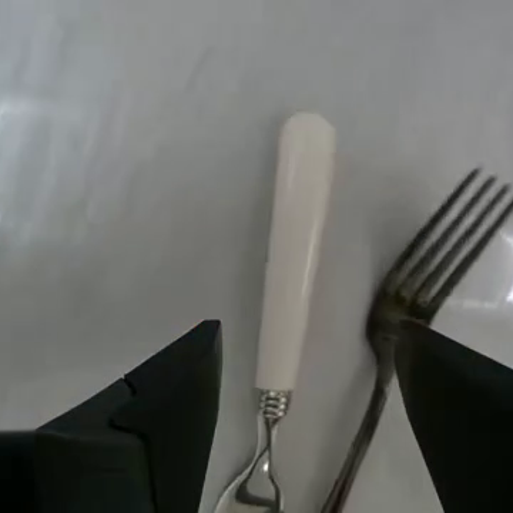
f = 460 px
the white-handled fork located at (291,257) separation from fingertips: 6 centimeters
